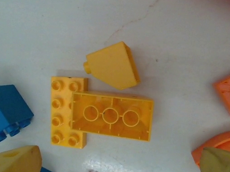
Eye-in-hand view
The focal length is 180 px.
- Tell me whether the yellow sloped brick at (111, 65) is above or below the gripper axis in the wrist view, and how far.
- Up by 1.3 inches.
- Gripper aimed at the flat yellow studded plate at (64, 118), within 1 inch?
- No.
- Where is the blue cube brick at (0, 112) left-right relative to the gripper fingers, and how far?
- Left by 3.9 inches.
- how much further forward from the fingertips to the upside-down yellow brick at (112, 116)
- 1.9 inches.
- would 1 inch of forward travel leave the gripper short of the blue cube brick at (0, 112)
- Yes.
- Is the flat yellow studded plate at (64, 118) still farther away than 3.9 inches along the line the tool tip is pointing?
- No.
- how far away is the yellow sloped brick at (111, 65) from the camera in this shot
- 4.9 inches.
